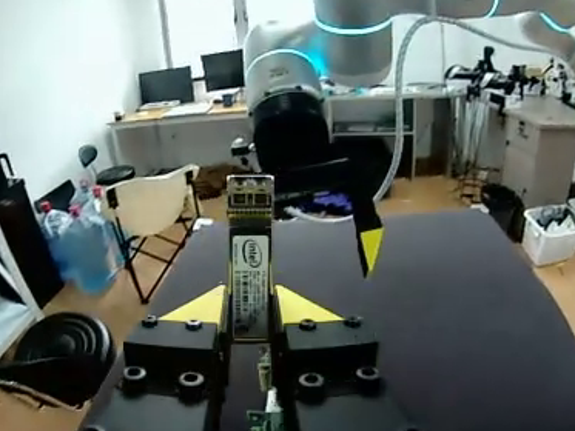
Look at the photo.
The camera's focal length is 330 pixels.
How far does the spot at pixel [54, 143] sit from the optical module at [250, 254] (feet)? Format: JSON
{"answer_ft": 8.3}
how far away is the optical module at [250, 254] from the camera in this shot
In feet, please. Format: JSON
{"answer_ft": 0.3}
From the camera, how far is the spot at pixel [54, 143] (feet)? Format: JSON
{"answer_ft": 6.2}
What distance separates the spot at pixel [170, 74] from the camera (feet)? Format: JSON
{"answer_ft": 9.2}
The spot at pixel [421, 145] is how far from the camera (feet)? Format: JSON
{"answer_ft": 9.4}
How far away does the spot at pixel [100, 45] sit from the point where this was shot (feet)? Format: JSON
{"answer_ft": 7.3}
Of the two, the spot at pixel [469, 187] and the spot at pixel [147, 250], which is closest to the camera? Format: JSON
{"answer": "spot at pixel [147, 250]"}
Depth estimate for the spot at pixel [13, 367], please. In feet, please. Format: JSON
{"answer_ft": 1.2}
